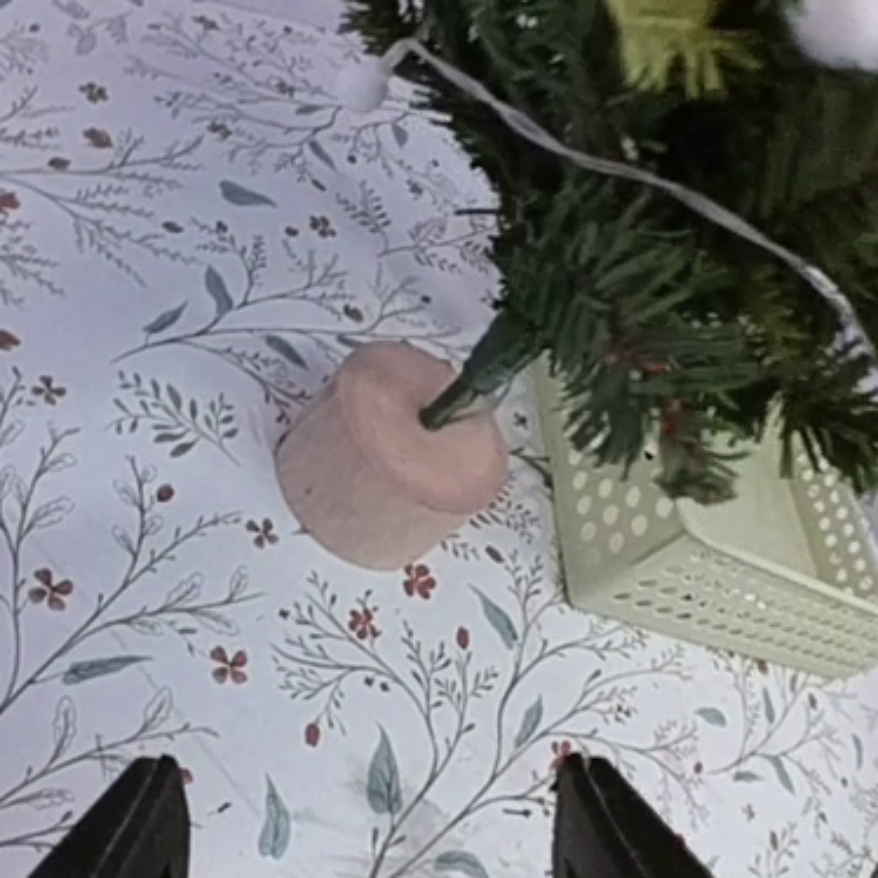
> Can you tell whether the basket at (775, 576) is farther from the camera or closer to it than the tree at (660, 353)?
farther
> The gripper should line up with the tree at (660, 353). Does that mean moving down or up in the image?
up
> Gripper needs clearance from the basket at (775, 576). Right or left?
left
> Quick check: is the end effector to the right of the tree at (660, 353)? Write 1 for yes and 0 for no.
0
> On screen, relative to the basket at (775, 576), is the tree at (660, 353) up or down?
up
